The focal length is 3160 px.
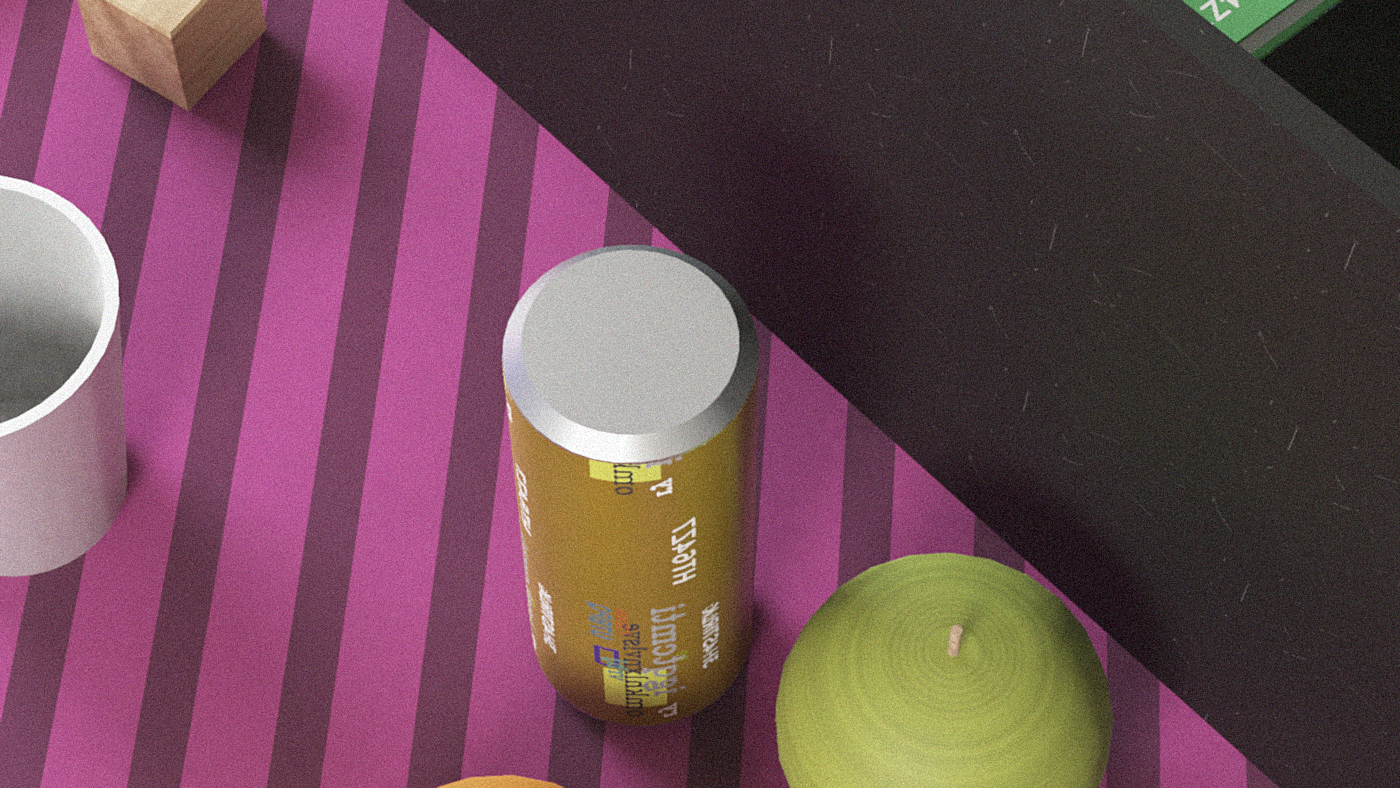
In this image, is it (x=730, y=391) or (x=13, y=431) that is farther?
(x=13, y=431)

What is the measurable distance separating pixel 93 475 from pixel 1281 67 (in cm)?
33.4

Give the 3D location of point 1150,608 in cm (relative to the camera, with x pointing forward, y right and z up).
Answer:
(73.7, 10.5, -5.0)

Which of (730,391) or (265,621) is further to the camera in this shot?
(265,621)

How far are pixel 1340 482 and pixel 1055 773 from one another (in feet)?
0.318

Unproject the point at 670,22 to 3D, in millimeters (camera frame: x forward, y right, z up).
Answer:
(742, -7, 87)

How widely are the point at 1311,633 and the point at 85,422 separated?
0.279 metres

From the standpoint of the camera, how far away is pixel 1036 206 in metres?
0.661

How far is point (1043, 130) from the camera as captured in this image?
639mm

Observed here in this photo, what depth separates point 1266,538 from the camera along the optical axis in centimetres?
67.2

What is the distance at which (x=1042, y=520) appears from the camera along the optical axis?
0.753 metres

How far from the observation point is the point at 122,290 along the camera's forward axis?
81.6cm

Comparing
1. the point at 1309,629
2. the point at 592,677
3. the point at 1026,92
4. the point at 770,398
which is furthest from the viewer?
the point at 770,398

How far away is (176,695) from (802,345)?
0.585 ft

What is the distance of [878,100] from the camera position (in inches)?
27.00

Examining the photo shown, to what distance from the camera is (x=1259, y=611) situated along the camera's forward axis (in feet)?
2.282

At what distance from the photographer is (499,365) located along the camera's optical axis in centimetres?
80.4
